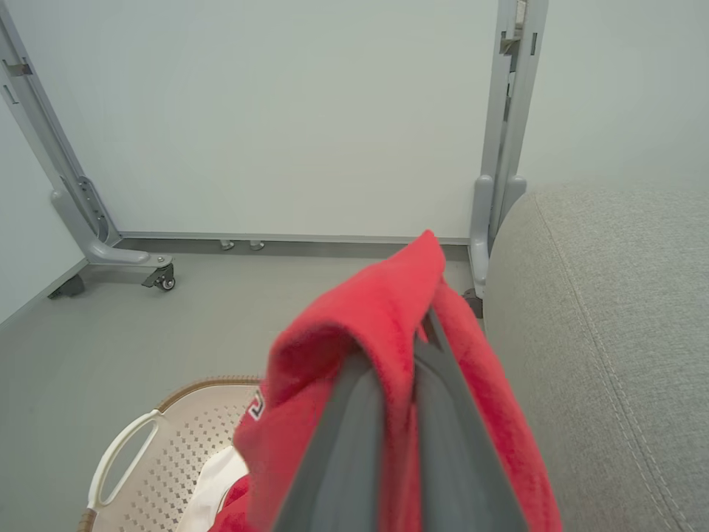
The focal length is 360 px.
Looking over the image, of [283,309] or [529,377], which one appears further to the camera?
[283,309]

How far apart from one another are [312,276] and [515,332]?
603 mm

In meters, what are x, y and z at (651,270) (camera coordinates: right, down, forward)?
(0.254, 0.004, 0.286)

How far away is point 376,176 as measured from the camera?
802 mm

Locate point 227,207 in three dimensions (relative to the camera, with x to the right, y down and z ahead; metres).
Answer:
(-0.312, -0.144, 0.917)

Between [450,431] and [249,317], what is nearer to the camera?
[450,431]

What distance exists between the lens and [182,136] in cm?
82.6

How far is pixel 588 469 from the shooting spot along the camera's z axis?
8.66 inches

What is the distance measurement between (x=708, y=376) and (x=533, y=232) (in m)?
0.238

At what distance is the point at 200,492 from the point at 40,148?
764mm

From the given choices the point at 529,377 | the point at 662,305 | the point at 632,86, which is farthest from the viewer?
the point at 632,86

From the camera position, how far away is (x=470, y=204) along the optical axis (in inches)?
31.51

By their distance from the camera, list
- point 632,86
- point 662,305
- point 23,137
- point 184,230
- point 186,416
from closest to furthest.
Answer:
point 662,305
point 186,416
point 632,86
point 23,137
point 184,230

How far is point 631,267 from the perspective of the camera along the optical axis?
0.297 m

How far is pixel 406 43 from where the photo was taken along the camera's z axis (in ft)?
2.118

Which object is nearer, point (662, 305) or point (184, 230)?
point (662, 305)

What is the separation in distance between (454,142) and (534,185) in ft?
0.645

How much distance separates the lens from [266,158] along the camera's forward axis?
823mm

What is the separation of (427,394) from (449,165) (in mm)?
755

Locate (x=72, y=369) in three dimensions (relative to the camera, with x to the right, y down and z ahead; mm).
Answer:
(-556, 205, 744)

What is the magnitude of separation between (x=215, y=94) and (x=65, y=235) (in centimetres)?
47.2

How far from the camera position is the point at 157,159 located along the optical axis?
87.0 centimetres

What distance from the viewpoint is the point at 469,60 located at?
641 mm
